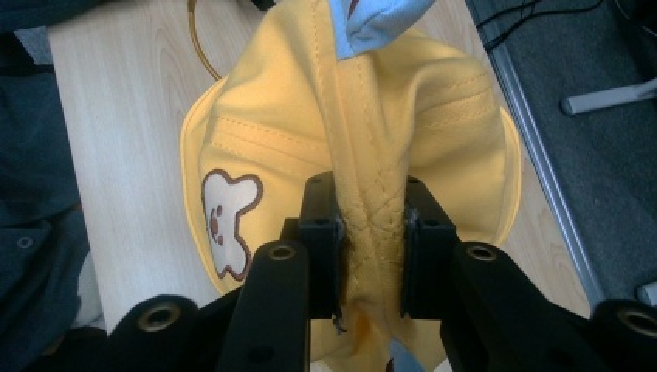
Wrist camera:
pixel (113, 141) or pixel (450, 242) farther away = pixel (113, 141)
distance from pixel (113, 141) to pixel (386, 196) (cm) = 42
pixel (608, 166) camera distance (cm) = 133
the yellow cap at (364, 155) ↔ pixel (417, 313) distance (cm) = 4
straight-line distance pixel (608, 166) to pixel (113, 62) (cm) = 166
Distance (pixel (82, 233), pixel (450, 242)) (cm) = 48
